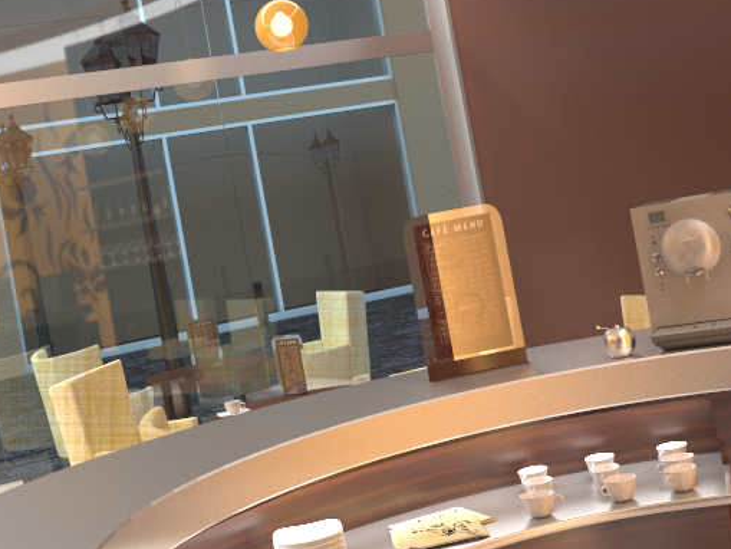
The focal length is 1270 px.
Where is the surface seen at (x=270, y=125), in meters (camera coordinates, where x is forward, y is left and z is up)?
(8.00, 0.60, 0.94)

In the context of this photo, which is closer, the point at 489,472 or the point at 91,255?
the point at 489,472

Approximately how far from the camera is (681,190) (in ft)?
21.2

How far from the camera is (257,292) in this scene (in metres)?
7.95

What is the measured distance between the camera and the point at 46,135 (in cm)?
746

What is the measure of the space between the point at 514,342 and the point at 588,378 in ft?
0.97

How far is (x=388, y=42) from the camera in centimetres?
832

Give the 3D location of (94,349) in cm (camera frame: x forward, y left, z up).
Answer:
(755, 161, -44)

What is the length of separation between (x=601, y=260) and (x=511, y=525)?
15.3ft

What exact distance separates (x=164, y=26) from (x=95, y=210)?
1217 millimetres

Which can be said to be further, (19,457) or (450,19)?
(450,19)

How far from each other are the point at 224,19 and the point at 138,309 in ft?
6.20

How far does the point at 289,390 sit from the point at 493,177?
8.79 feet

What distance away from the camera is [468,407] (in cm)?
298

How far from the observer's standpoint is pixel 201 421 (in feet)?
25.6

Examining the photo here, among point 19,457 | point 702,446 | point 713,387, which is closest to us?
point 713,387

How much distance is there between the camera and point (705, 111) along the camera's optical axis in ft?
20.1

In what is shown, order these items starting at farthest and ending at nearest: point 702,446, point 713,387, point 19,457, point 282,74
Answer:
point 282,74, point 19,457, point 702,446, point 713,387

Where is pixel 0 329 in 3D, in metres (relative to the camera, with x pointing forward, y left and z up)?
(7.34, 2.11, -0.32)

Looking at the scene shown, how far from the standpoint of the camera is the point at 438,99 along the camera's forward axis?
8468 mm

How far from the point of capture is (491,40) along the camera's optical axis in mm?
7997

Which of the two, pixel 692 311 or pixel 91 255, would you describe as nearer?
pixel 692 311

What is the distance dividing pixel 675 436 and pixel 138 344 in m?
4.95
